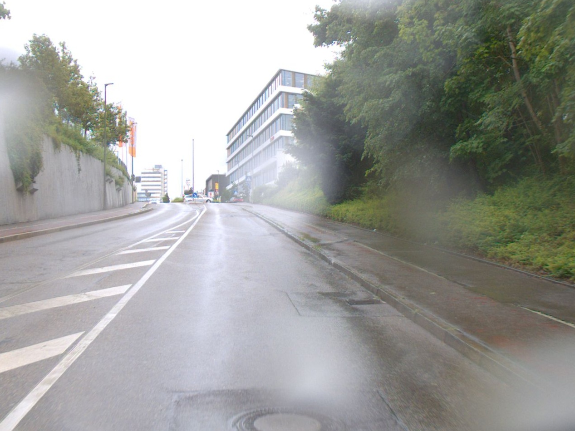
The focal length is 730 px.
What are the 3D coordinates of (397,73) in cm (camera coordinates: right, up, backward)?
(386, 474, -2568)

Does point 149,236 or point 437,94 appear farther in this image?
point 149,236

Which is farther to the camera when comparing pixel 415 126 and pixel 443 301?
pixel 415 126

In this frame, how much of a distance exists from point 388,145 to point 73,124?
1141 inches

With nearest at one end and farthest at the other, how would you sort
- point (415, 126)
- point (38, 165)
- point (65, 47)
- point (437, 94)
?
1. point (437, 94)
2. point (415, 126)
3. point (38, 165)
4. point (65, 47)

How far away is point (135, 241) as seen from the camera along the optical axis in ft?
71.5

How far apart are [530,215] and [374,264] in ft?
13.0

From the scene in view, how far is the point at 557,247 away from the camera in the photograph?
13.3 m

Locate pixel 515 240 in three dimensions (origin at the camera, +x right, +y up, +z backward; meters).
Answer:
(4.82, -0.49, -15.67)

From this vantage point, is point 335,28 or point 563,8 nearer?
point 563,8

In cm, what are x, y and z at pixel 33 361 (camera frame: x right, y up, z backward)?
(-228, -125, -655)

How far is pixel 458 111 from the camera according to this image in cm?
2209

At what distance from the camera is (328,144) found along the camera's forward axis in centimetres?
3628

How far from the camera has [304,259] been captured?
16800mm

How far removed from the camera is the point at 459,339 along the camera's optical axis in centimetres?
757

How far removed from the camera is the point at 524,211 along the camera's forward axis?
1729 cm

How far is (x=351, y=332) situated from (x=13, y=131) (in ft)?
80.6

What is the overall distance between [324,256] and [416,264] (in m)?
3.42

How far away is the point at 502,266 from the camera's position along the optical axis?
1353 cm

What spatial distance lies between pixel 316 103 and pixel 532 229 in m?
23.9

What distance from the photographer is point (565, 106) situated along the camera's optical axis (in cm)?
1024

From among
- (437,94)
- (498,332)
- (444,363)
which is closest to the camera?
(444,363)

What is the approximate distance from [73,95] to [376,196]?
2100cm
